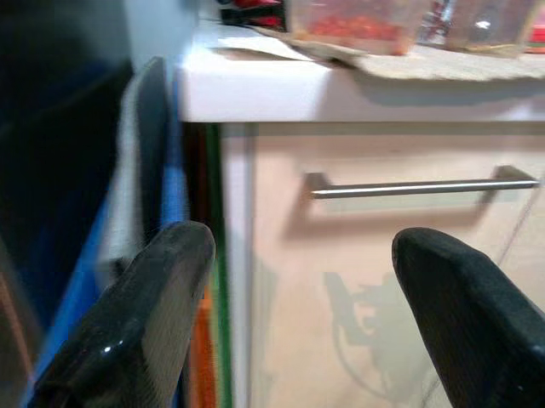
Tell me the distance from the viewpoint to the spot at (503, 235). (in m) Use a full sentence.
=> The camera is separated from the spot at (503, 235) by 0.391 m.
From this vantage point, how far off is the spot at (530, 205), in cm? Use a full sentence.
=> The range from the camera to the spot at (530, 205) is 37.0 cm.
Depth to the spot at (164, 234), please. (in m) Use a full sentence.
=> Looking through the camera, the spot at (164, 234) is about 0.088 m away.
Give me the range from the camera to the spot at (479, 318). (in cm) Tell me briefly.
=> The spot at (479, 318) sits 6.4 cm from the camera.
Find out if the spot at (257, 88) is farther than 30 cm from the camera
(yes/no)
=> No
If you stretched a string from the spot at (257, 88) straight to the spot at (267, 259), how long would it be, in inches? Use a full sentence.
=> The direct distance between the spot at (257, 88) and the spot at (267, 259) works out to 6.7 in.
